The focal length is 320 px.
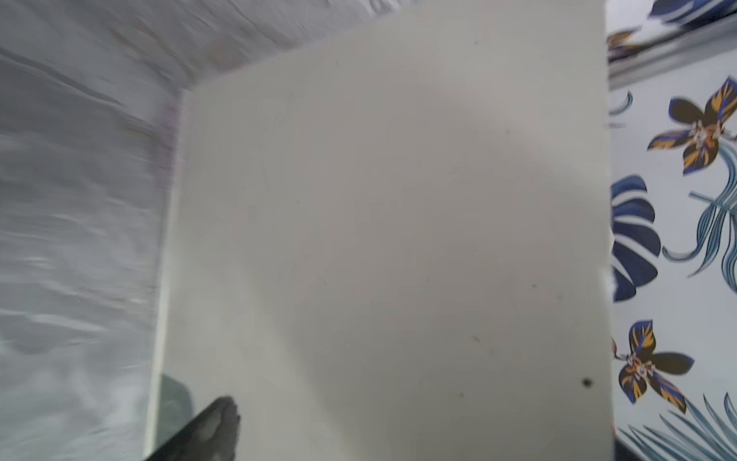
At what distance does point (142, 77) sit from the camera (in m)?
0.17

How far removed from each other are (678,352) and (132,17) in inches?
28.45

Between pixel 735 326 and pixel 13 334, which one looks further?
pixel 735 326

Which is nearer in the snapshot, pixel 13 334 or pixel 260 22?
pixel 13 334

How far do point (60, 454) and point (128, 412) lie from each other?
0.082ft

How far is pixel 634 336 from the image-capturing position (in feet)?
1.67

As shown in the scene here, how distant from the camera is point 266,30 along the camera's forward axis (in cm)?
21.0

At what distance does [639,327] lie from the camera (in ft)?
1.66

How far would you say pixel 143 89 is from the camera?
17.4cm

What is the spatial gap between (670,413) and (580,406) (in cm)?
62.3

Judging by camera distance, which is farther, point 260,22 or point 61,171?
point 260,22

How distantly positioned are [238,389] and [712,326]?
2.066ft

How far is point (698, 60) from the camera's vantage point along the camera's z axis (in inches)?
17.10

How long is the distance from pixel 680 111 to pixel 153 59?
0.66 metres

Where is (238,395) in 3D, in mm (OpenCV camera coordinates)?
(-56, 67, 145)

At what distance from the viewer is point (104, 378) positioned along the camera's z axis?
161 millimetres

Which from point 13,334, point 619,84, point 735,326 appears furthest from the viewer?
point 619,84

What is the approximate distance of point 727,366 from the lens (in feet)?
1.36

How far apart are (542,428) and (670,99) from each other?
621 mm

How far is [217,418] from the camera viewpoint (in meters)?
0.09

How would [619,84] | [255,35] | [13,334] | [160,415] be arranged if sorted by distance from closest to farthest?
[13,334]
[160,415]
[255,35]
[619,84]

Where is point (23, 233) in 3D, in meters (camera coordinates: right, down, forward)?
(-0.146, 0.001, 0.150)

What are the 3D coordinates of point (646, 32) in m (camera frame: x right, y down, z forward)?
(0.409, -0.272, 0.442)
